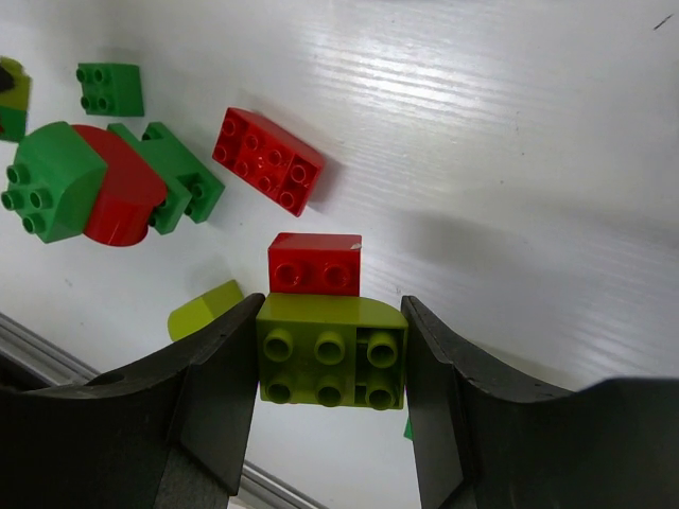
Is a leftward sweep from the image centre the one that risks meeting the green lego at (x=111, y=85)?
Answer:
yes
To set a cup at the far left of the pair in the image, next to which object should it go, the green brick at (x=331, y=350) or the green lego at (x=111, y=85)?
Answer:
the green lego
